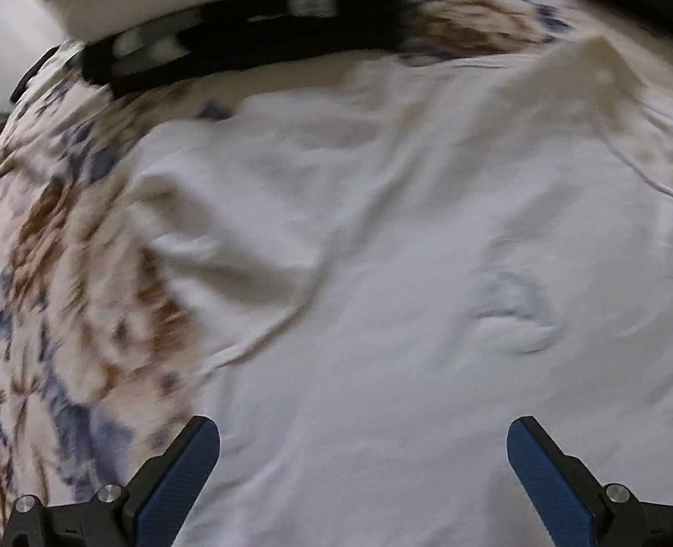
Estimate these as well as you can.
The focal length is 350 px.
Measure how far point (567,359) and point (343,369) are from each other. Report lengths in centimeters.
Around 9.9 cm, point to point.
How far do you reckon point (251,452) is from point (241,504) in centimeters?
2.5 cm
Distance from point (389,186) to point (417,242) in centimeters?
~4.0 cm
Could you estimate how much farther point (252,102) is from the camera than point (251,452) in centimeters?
Roughly 8.0 cm farther from the camera.
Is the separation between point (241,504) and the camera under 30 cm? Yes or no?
yes
